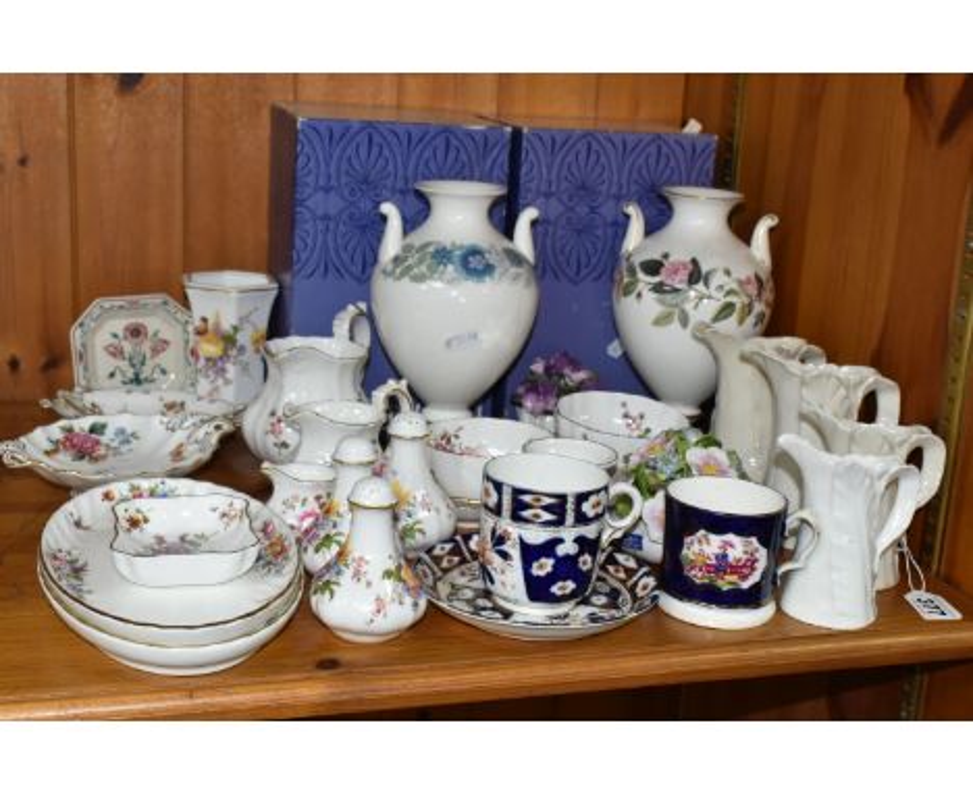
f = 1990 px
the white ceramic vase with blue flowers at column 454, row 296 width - 0.4 feet
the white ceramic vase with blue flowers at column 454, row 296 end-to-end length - 0.6 feet
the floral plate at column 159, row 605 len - 0.5 feet
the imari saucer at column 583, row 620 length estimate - 0.5 feet
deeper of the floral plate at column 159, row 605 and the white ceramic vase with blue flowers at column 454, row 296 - The white ceramic vase with blue flowers
